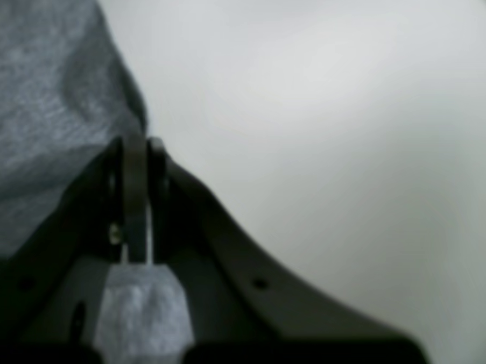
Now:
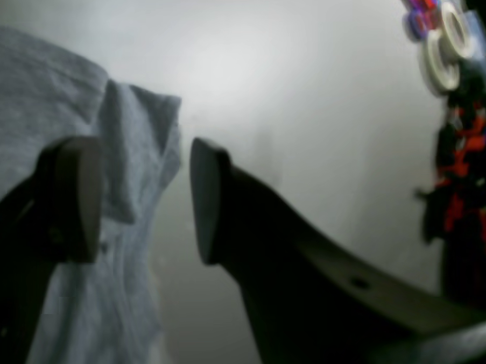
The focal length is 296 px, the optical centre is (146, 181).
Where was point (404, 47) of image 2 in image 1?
out of view
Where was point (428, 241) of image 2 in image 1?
out of view
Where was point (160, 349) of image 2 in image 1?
out of view
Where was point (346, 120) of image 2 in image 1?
out of view
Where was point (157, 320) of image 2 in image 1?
out of view
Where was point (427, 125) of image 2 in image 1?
out of view
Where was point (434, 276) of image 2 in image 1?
out of view
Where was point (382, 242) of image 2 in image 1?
out of view
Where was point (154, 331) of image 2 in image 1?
out of view
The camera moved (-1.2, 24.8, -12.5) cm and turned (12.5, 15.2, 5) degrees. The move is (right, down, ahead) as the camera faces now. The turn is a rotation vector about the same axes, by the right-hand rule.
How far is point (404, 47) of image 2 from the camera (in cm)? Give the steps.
Match in image 1: out of view, so can't triangulate
Estimated depth ≈ 52.6 cm
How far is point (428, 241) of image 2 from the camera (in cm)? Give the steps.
Match in image 1: out of view, so can't triangulate
Estimated depth ≈ 48.0 cm
